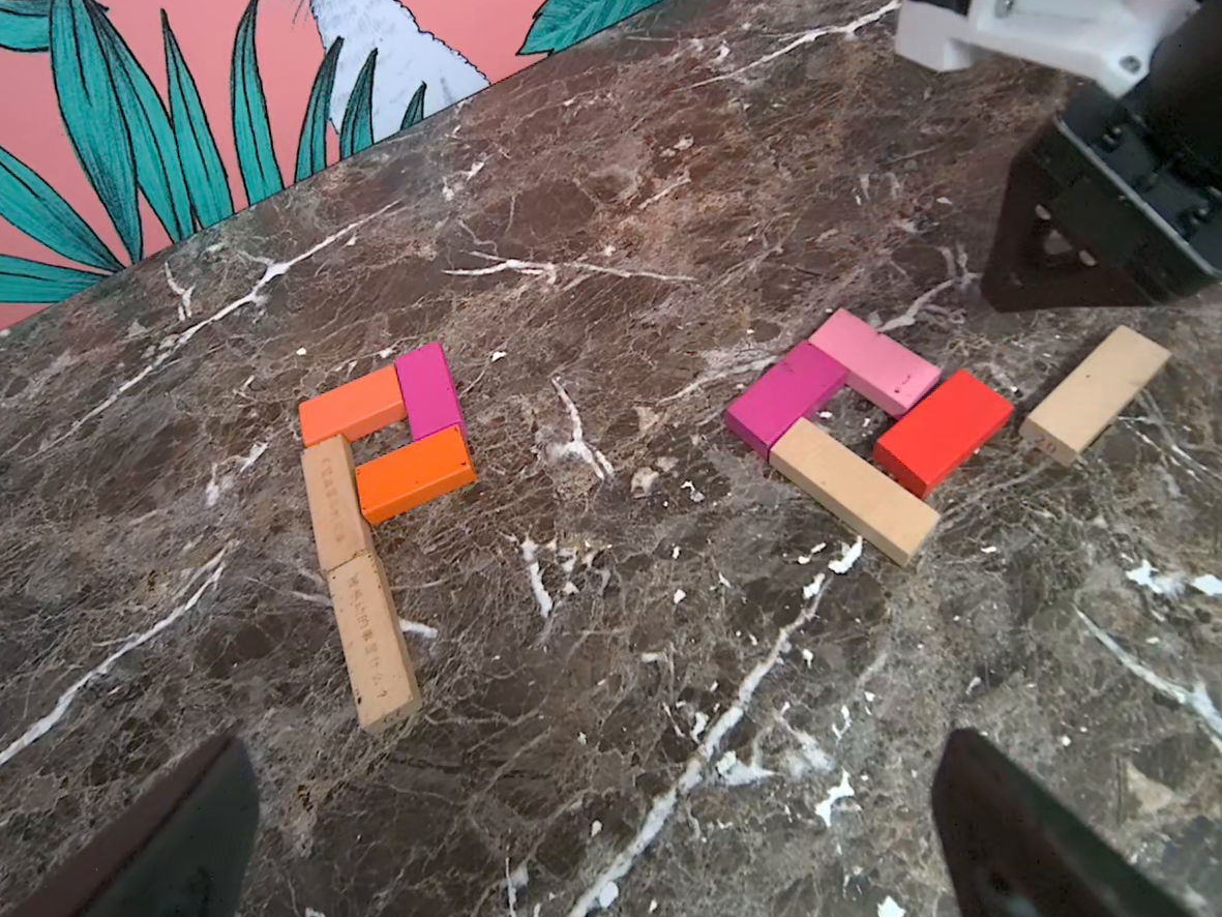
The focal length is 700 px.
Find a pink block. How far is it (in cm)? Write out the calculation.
Location: (794, 389)
Opposite edges: (742, 438), (827, 356)
Apparent size = √((827 − 742)² + (438 − 356)²) = 118 px
Actual size ≈ 6.3 cm
Distance = focal length × actual size / apparent size = 700 × 6.3 / 118 = 37.4 cm
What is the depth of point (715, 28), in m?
0.583
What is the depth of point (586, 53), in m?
0.598
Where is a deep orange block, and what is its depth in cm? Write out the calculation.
Location: (428, 467)
Opposite edges: (359, 499), (467, 452)
Apparent size = √((467 − 359)² + (499 − 452)²) = 118 px
Actual size ≈ 6.1 cm
Distance = focal length × actual size / apparent size = 700 × 6.1 / 118 = 36.2 cm
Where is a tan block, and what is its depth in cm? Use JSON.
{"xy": [869, 502], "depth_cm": 31.9}
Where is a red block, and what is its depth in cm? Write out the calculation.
Location: (959, 415)
Opposite edges: (892, 476), (989, 388)
Apparent size = √((989 − 892)² + (476 − 388)²) = 131 px
Actual size ≈ 6.6 cm
Distance = focal length × actual size / apparent size = 700 × 6.6 / 131 = 35.3 cm
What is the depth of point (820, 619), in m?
0.308
